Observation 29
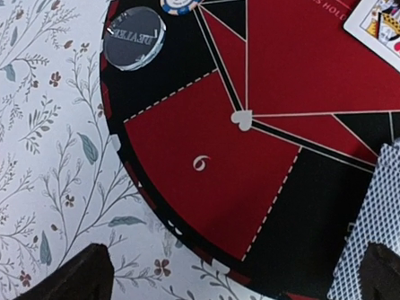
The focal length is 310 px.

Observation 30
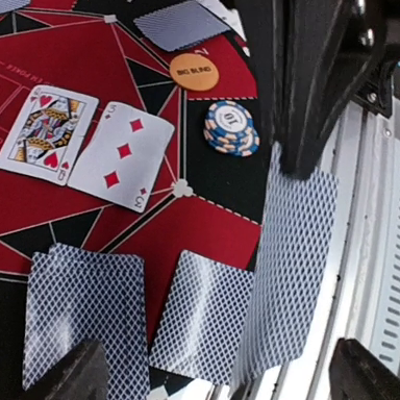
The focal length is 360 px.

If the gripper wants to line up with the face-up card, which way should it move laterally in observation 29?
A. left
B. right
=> B.
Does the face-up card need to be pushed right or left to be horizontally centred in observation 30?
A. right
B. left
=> A.
